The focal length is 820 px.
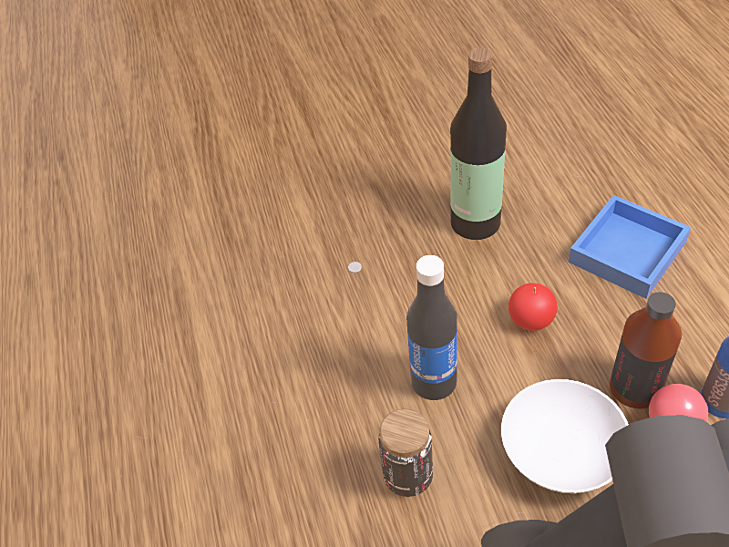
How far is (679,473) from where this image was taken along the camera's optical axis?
0.61 m

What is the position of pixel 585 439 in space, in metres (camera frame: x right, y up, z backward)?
(0.269, -0.203, -0.994)

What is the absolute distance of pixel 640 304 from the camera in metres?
1.12

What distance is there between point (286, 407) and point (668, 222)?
1.985 feet

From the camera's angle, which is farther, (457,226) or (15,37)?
(15,37)

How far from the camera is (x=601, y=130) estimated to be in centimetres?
136.3

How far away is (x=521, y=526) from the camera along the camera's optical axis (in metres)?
0.78

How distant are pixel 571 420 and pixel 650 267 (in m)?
0.28

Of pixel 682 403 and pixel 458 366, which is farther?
pixel 458 366

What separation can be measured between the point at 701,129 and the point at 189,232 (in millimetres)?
850

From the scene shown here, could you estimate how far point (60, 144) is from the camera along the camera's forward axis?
145.9 cm

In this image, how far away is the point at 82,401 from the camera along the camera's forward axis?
3.599 ft

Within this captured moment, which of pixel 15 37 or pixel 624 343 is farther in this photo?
pixel 15 37

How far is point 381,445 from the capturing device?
0.91 m

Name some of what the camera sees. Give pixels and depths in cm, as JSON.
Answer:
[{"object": "tray", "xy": [629, 245], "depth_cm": 119.1}, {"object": "bowl", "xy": [561, 435], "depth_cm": 100.1}, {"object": "bottle", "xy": [646, 352], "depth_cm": 93.3}]

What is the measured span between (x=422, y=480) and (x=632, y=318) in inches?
12.13

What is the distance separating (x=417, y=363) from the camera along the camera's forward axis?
1.00 meters

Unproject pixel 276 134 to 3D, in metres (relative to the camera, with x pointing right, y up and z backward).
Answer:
(-0.154, 0.243, -1.427)
